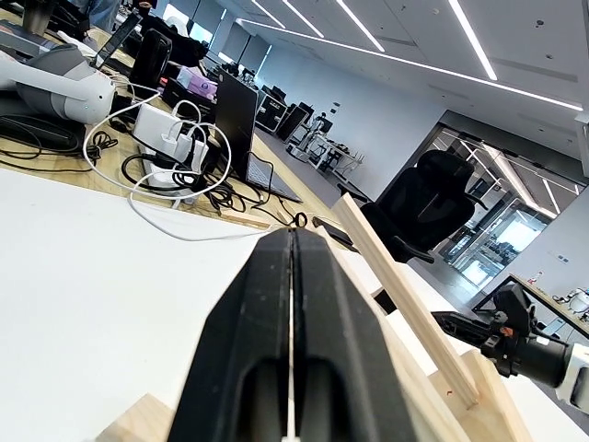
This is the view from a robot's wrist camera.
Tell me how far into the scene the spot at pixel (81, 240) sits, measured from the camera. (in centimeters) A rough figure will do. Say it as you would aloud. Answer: Thirty-two centimetres
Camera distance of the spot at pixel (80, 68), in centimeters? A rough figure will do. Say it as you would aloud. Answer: Forty-six centimetres
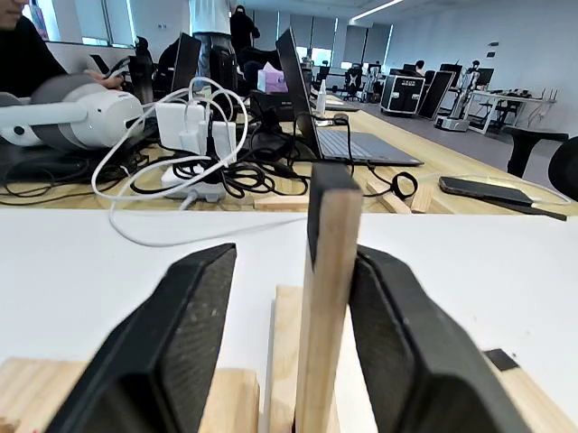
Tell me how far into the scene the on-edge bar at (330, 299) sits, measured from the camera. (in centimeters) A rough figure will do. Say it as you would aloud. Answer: Eight centimetres
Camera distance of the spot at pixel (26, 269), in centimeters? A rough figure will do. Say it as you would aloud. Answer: Twenty-four centimetres
